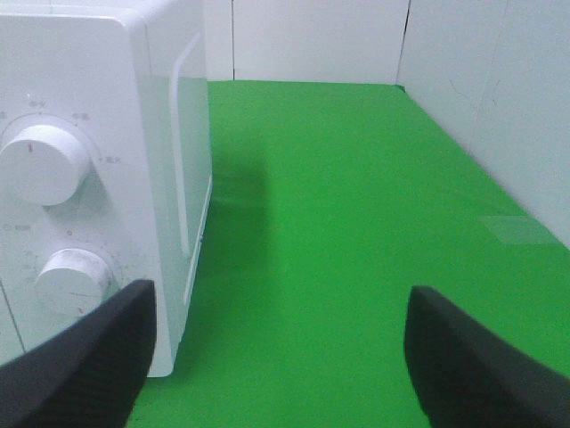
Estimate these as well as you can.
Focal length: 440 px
I need to know which is nearer the camera, the spot at pixel (56,367) or the point @ (89,178). Reply in plain English. I'd say the spot at pixel (56,367).
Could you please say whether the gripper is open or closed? It's open.
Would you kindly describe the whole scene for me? A pale, boxy object with two round knob-like parts on its front stands at the left. Beside it is a wide, bare green surface, with pale walls at the back and right. Two dark gripper fingers reach in from the bottom of the view.
Can you tell me which is farther away, the spot at pixel (171,76) or the spot at pixel (305,117)? Reply in plain English. The spot at pixel (305,117) lies farther out.
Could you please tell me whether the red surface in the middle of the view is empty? It's empty, but it's green, not red.
